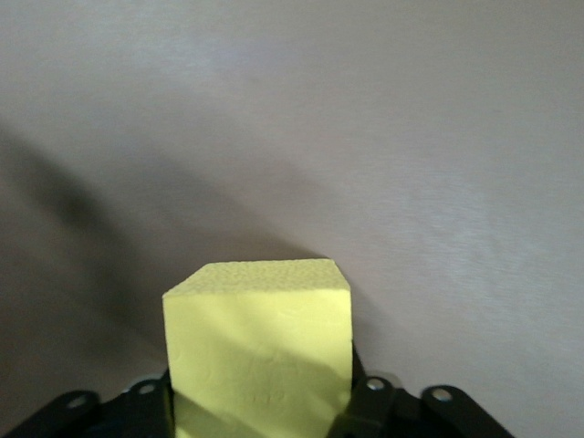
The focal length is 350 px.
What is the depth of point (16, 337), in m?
0.175
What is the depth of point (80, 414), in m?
0.099
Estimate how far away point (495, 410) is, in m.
0.167
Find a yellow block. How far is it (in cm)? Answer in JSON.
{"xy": [258, 330], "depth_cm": 11.0}
